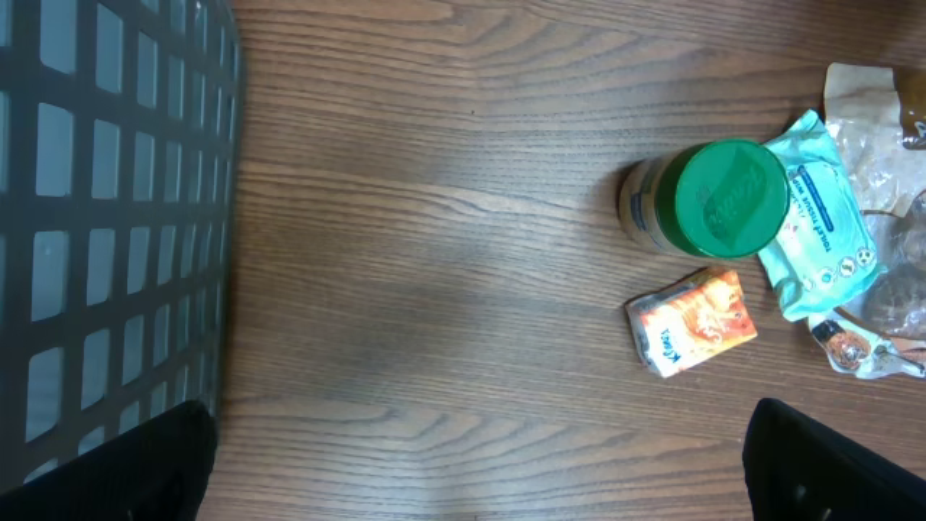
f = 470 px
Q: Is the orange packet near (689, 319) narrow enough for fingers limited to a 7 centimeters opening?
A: Yes
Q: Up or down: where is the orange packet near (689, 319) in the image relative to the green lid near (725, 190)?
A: Down
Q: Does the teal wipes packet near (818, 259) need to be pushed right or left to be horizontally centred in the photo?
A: Left
